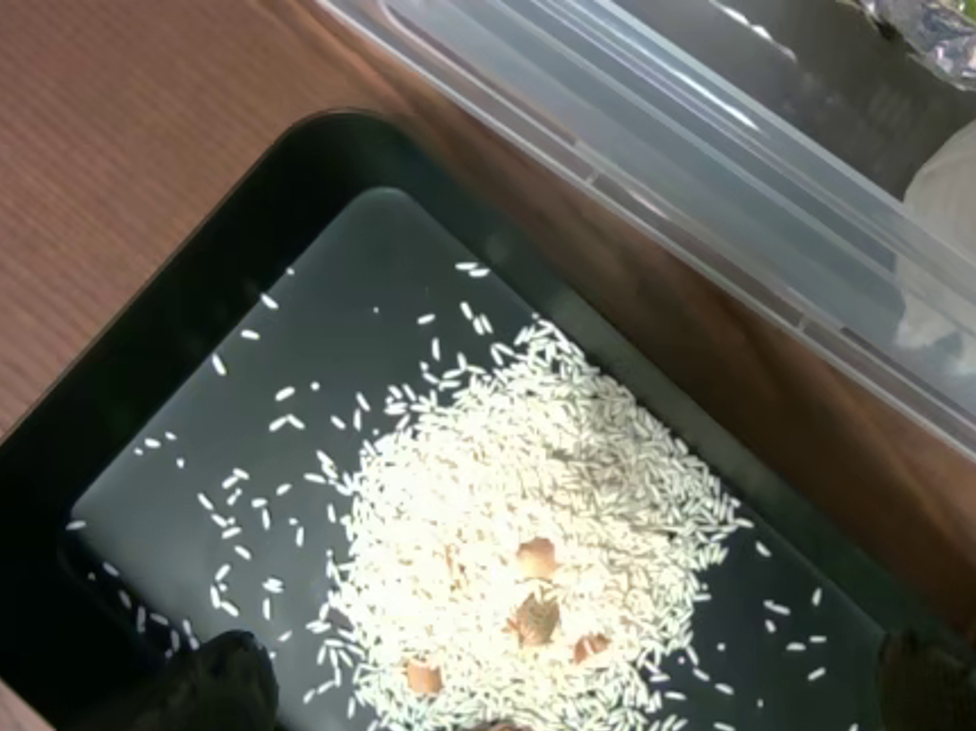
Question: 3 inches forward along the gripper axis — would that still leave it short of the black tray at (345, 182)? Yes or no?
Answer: Yes

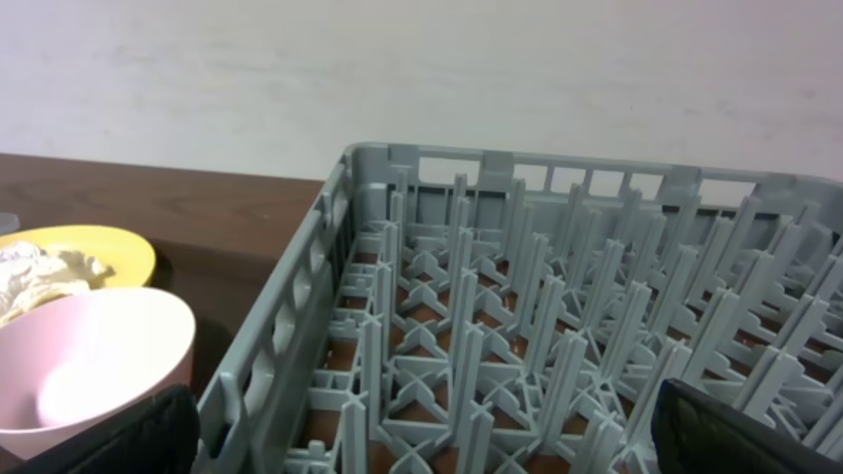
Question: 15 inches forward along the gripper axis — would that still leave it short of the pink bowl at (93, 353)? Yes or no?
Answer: No

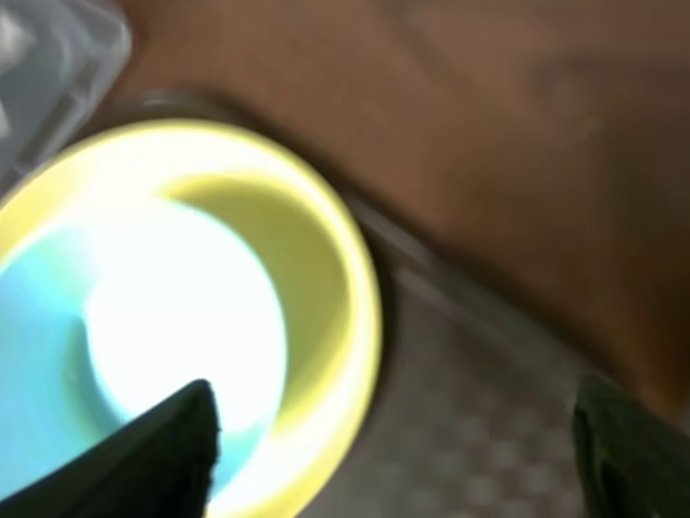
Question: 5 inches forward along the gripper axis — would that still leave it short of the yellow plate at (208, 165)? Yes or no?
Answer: Yes

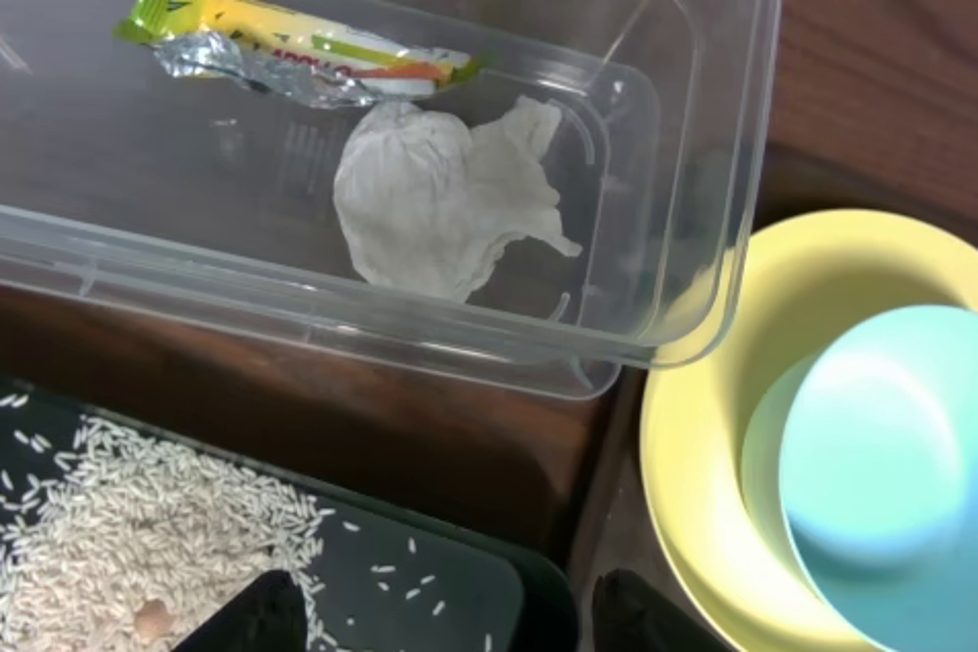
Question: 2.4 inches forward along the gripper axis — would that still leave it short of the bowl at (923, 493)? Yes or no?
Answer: Yes

